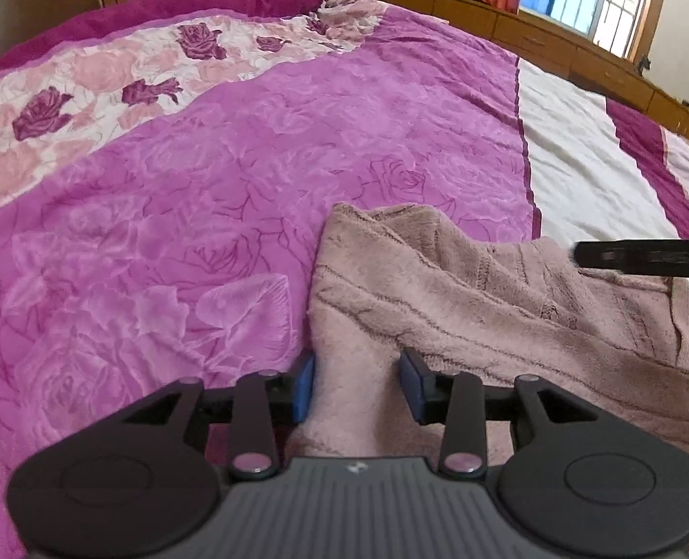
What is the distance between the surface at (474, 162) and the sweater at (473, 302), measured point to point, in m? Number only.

0.242

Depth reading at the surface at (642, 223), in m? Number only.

0.341

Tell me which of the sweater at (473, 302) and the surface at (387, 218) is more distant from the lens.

surface at (387, 218)

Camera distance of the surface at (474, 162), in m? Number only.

0.364

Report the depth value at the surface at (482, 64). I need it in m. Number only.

0.688

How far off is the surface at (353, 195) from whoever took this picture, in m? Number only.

0.255

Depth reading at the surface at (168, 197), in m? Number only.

0.234

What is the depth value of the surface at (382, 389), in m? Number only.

0.135

